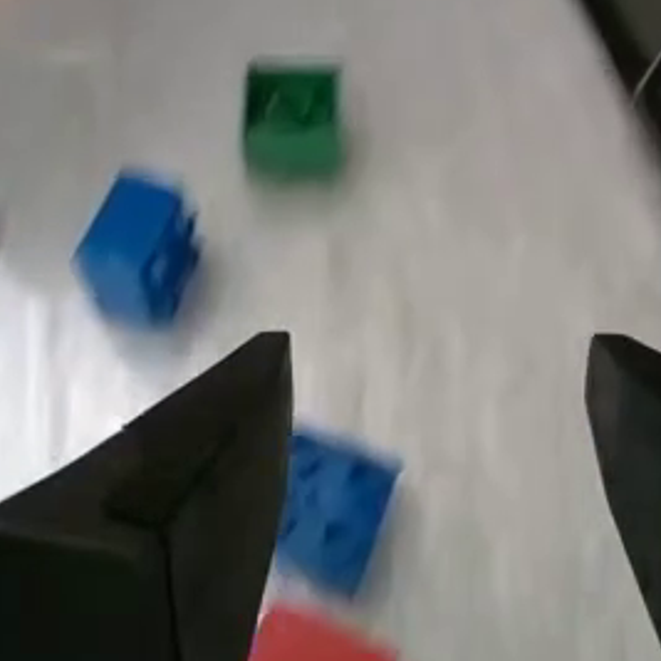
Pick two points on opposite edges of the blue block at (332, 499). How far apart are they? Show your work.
Actual span: about 3.4 cm
Endpoints: (307, 581), (351, 441)
Apparent span = sqrt((351 - 307)^2 + (581 - 441)^2) = 147 px
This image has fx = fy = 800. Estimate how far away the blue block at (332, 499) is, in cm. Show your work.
Distance = focal length * actual span / apparent span = 800 * 3.4 / 147 = 18.5 cm
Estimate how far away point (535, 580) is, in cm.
20.5
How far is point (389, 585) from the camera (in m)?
0.203
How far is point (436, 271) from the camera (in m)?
0.256
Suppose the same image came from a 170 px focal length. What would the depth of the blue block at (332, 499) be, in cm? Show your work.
Distance = focal length * actual span / apparent span = 170 * 3.4 / 147 = 3.9 cm
